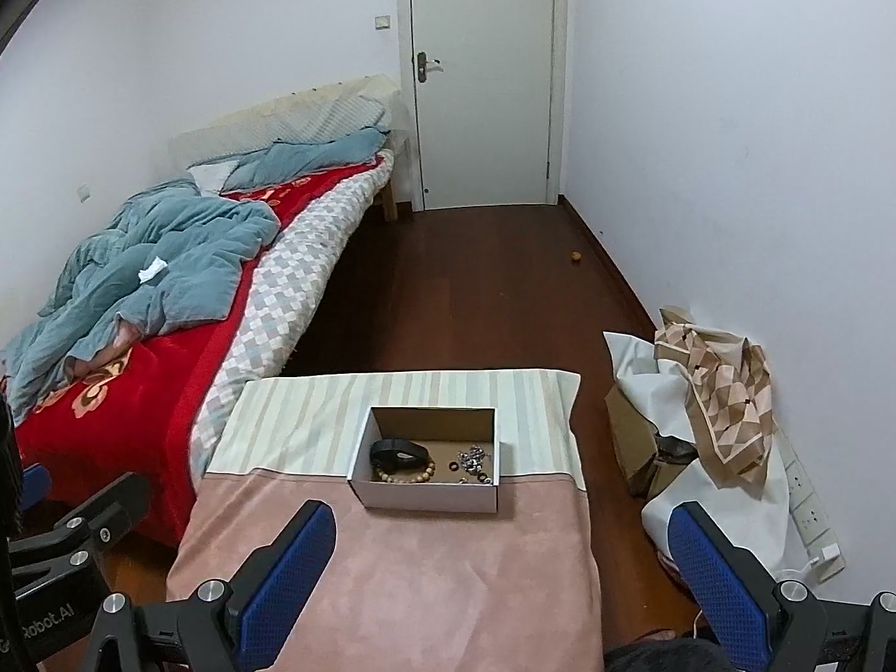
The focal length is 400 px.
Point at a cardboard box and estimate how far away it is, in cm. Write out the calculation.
Location: (447, 433)
Endpoints: (423, 511), (425, 408)
Span in the image = sqrt((425 - 423)^2 + (511 - 408)^2) = 103 px
Actual span: about 13.9 cm
Distance = focal length * actual span / span in the image = 400 * 13.9 / 103 = 54.0 cm
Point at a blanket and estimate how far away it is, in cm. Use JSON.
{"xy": [204, 239], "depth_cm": 87.8}
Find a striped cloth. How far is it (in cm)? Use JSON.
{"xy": [299, 427], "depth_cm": 59.0}
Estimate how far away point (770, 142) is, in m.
0.613
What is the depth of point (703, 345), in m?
0.962
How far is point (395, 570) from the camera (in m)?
0.444
